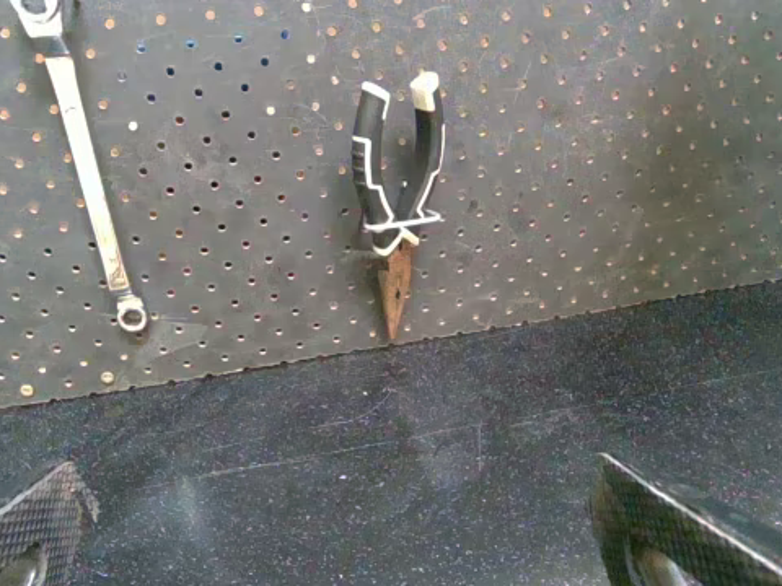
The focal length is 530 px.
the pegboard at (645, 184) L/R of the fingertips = right
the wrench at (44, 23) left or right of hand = left
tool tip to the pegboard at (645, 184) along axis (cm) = 30.1
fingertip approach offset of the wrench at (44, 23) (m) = 0.201
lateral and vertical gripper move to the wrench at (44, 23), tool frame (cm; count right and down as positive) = -14.5, -7.8
